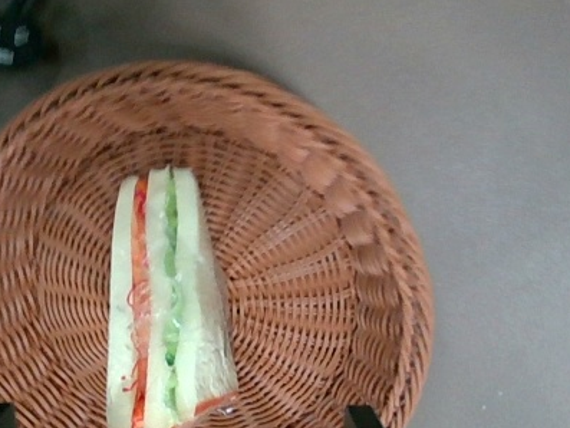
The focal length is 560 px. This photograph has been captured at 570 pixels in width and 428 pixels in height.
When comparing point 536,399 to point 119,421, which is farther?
point 536,399

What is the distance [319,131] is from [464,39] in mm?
108

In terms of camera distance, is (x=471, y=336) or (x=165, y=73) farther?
(x=471, y=336)

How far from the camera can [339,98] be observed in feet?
1.117

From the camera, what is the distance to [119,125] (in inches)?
13.00

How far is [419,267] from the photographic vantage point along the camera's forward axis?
29.7cm

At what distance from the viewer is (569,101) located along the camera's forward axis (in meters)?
0.332

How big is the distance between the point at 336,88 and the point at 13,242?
0.754ft

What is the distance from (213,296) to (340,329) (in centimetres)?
9.7

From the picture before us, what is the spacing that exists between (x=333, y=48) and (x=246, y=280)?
0.492 ft

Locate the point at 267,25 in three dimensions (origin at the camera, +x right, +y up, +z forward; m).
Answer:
(-0.011, 0.112, 0.335)

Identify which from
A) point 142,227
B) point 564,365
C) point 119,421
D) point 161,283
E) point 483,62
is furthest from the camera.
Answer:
point 564,365

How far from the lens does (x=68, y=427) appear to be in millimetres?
369

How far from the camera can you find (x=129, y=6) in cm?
33.9

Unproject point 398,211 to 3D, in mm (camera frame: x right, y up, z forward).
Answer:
(57, 1, 292)

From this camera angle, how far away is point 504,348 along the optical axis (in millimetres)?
363

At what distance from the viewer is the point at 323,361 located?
0.360 metres

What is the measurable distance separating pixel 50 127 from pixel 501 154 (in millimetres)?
263

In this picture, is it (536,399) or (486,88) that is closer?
(486,88)

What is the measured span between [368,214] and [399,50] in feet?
0.338

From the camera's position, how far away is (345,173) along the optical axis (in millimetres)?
291

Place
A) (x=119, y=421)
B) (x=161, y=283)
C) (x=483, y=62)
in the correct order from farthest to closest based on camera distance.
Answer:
(x=483, y=62), (x=161, y=283), (x=119, y=421)

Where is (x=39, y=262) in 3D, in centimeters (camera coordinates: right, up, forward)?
(-16.9, -3.3, 36.7)
